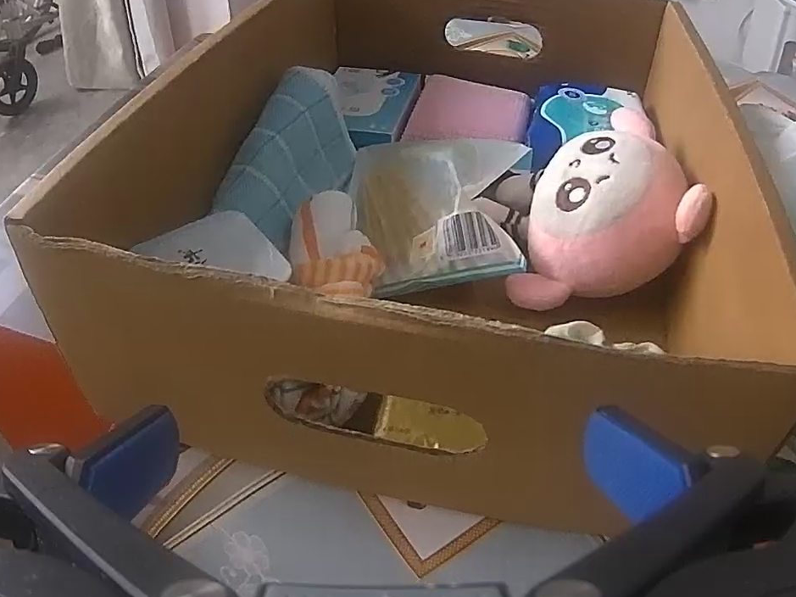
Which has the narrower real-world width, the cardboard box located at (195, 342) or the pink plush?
The pink plush
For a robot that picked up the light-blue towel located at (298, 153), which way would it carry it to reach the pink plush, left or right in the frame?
Right
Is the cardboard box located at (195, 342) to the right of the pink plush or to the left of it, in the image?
Left
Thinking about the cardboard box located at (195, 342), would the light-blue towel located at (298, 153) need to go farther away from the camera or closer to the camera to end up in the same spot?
Closer
